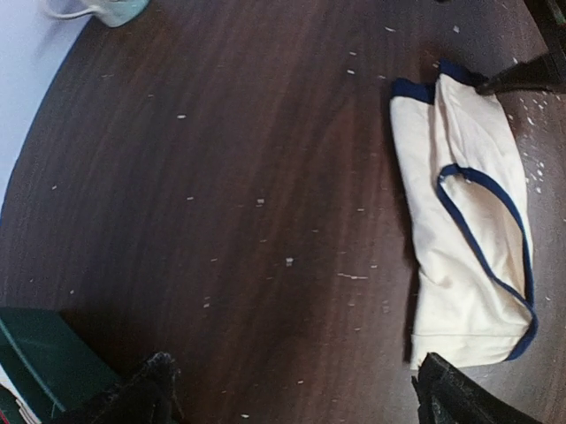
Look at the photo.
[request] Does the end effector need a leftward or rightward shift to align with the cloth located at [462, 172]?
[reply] right
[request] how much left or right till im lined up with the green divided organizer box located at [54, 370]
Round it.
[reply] 7 inches to the left
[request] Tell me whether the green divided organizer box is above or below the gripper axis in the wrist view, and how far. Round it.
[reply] 3 inches down
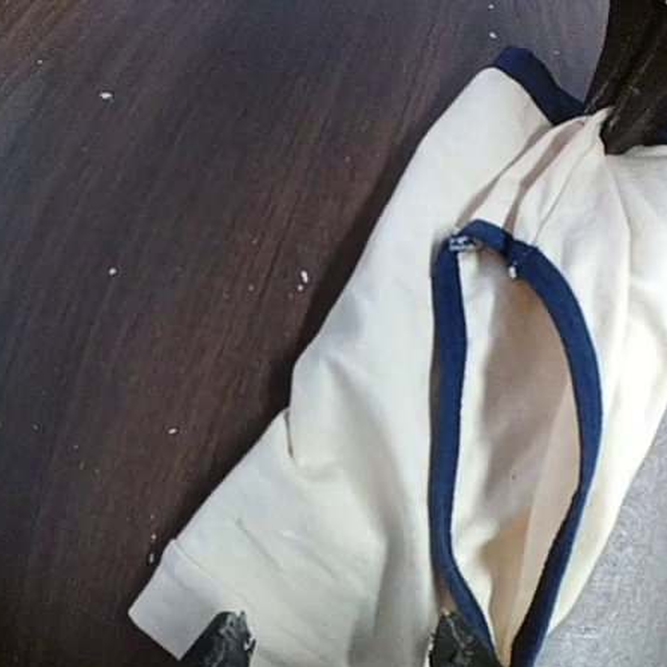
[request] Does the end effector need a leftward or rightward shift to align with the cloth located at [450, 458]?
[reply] right
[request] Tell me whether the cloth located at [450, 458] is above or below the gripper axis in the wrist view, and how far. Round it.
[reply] 1 inch up
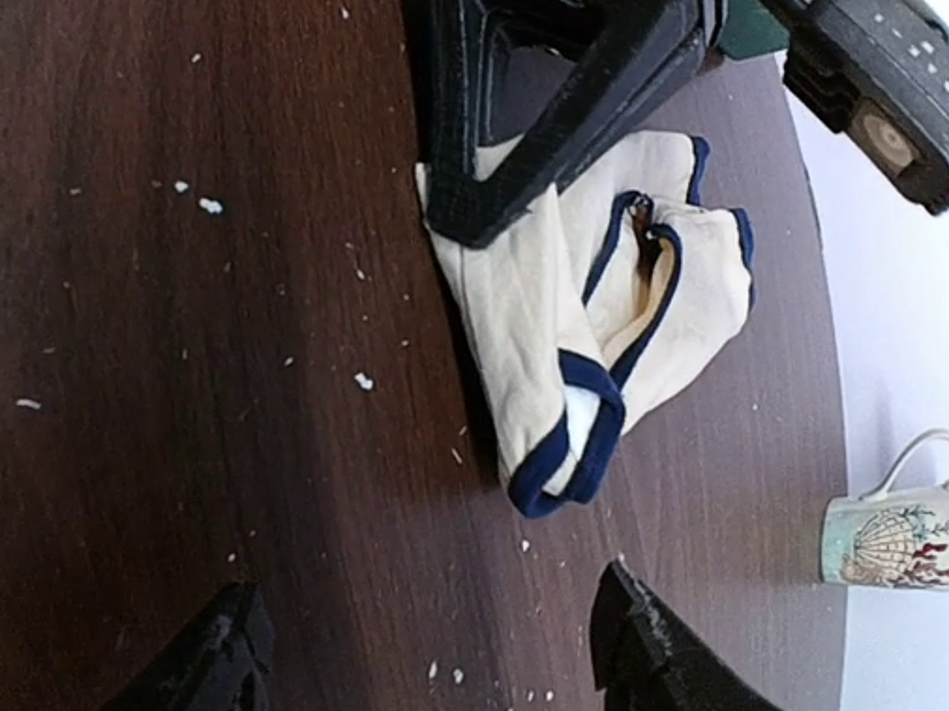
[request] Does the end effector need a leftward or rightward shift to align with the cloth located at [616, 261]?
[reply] right
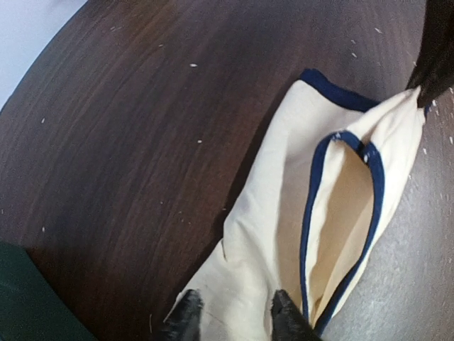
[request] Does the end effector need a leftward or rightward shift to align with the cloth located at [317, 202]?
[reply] right
